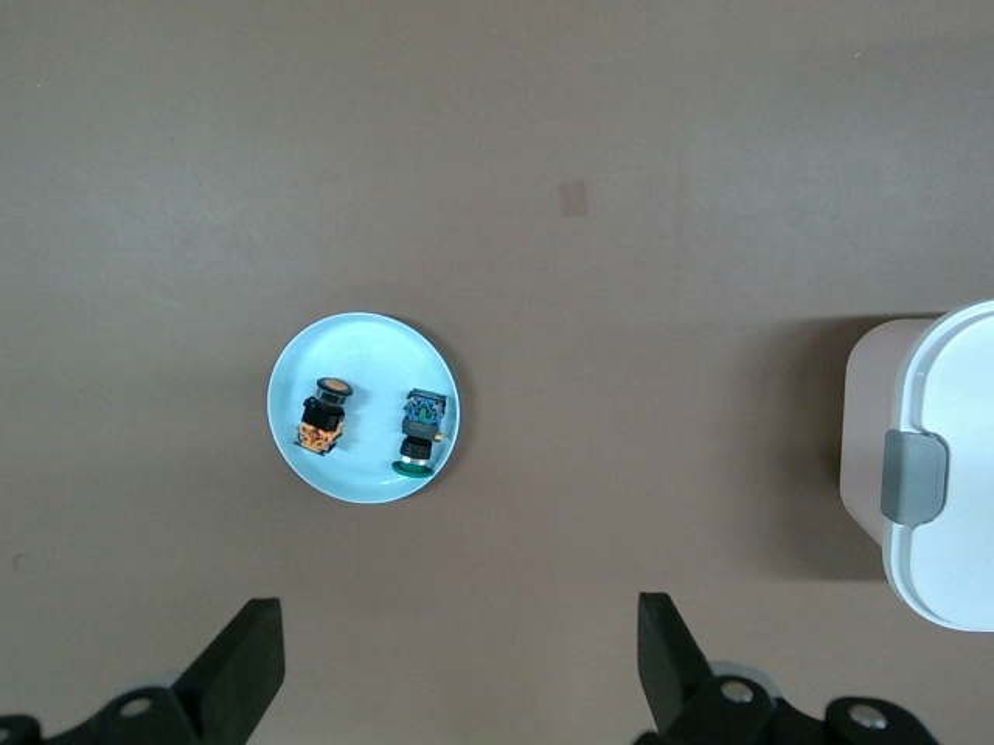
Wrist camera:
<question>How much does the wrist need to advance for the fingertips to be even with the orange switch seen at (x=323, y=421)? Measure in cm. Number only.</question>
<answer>39.4</answer>
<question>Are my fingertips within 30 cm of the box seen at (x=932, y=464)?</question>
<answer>nope</answer>
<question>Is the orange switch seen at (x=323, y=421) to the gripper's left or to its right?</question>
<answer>left</answer>
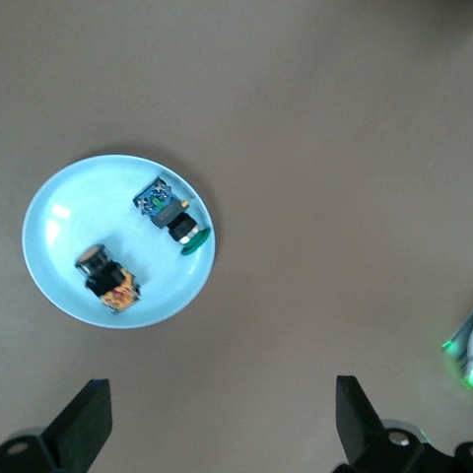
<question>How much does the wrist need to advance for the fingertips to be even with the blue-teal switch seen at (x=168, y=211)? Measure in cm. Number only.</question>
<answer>21.3</answer>
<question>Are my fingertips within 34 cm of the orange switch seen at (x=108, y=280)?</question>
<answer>yep</answer>
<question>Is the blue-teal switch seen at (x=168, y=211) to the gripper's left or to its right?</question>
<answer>left</answer>
